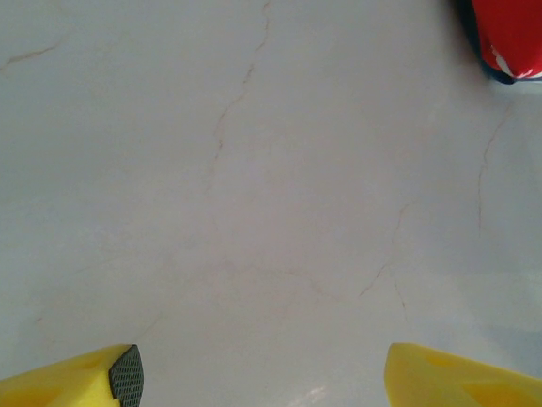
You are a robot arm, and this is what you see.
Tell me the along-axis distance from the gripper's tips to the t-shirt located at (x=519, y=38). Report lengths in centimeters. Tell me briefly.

Approx. 28.9 cm.

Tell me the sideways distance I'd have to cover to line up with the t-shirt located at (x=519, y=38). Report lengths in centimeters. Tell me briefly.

Something like 22.4 cm to the right.

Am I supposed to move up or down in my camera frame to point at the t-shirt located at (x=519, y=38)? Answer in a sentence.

Go up to aim at the t-shirt located at (x=519, y=38).

